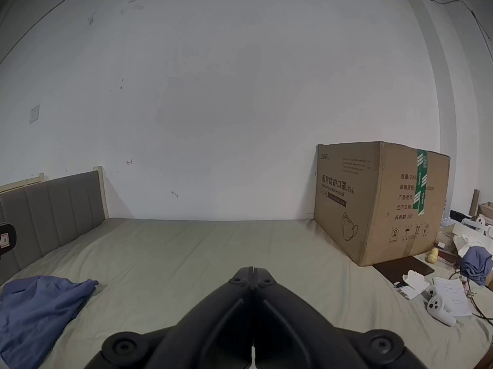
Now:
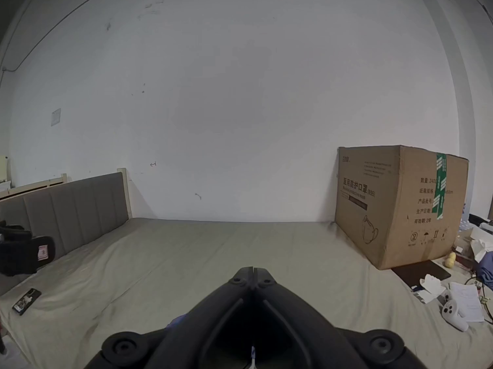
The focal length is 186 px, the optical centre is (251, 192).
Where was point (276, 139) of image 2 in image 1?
[254, 137]
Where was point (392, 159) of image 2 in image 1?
[372, 156]
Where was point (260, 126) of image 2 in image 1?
[238, 123]
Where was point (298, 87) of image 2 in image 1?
[278, 84]
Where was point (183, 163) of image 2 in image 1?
[160, 161]
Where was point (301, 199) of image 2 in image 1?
[279, 196]
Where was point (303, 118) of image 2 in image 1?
[282, 115]
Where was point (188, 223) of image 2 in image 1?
[165, 223]
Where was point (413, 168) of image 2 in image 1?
[393, 164]
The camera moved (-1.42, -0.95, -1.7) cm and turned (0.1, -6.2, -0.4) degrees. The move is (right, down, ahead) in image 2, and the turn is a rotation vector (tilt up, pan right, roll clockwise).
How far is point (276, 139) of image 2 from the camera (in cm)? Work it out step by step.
Same point in image 1: (254, 137)
Lens distortion: small
Corrected for the turn = (254, 137) rotated by (-0.1, 6.2, 0.4) degrees = (275, 137)
Parallax in y = 137 - 139 = -2 px, too small to triangulate
Estimated depth ~ 111.6 cm
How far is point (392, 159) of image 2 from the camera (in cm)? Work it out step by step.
Same point in image 1: (372, 156)
Lens distortion: too large to triangulate
Estimated depth ~ 55.6 cm
